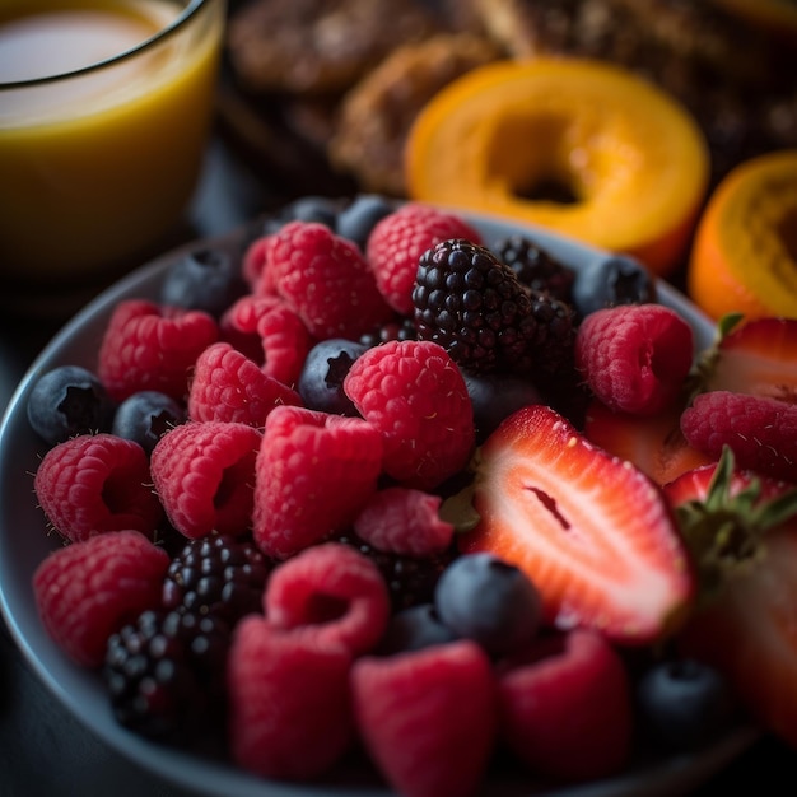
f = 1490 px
how big is the strawberry half @ <579, 527> lengthwise
3.9 cm

The blackberry @ <474, 307>: how wide?
1.8 cm

I'm curious how wide the red raspberry @ <287, 702> is.
2.3 cm

